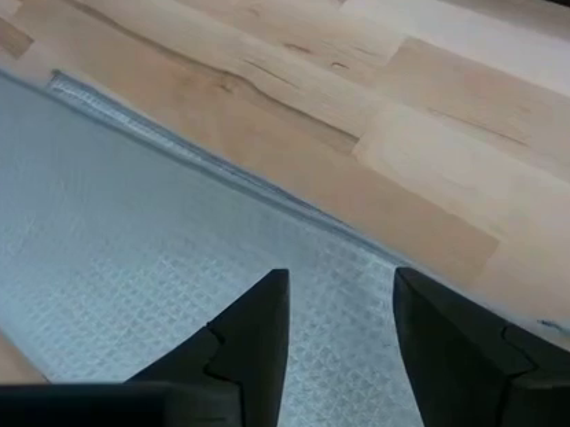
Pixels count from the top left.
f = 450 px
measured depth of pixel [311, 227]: 25.6 cm.
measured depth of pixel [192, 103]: 31.8 cm.
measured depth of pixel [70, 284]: 30.0 cm.
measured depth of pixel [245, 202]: 27.6 cm.
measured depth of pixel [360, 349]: 22.4 cm.
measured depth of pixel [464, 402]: 7.1 cm.
